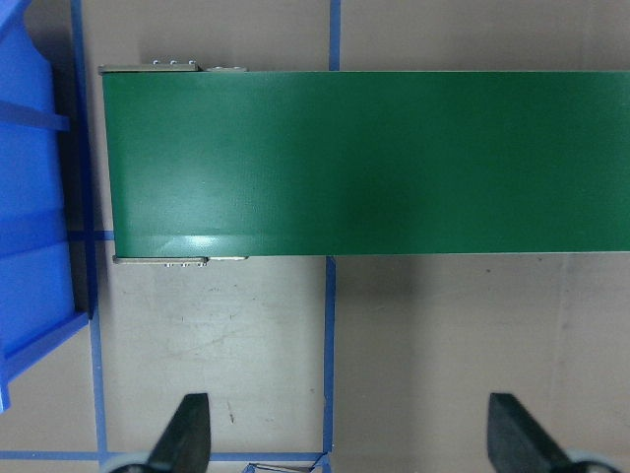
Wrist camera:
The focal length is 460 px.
Question: Of the point at (189,357) and the point at (388,214), which lies nearer to the camera? Answer in a sentence.
Answer: Looking at the point at (189,357) and the point at (388,214), what sits nearer the lens is the point at (388,214).

Question: If I drew a straight line from the point at (491,438) to the point at (321,287), how long would it be (inches)? Answer in a sentence.
Answer: The 3D distance between the point at (491,438) and the point at (321,287) comes to 12.9 inches.

Question: Any idea how far the point at (227,102) is from the point at (550,216) (inches)? Answer in a sentence.
Answer: Measured in 3D, the distance from the point at (227,102) to the point at (550,216) is 11.3 inches.

Question: For this image, is the point at (366,304) less than 10 inches away from the camera?
Answer: no

Question: Answer this for the image: the point at (491,438) closer to the camera than the point at (321,287)?
Answer: yes

Question: Say the depth of the point at (227,102). (Unit: inches) Answer in a sentence.
Answer: The range from the camera to the point at (227,102) is 14.5 inches.

Question: Give me the direct distance from the point at (366,304) to the point at (189,357). (Unit: inches) Answer in a sentence.
Answer: The point at (366,304) and the point at (189,357) are 7.5 inches apart.

Question: Say the depth of the point at (550,216). (Unit: inches) Answer in a sentence.
Answer: The camera is separated from the point at (550,216) by 15.4 inches.

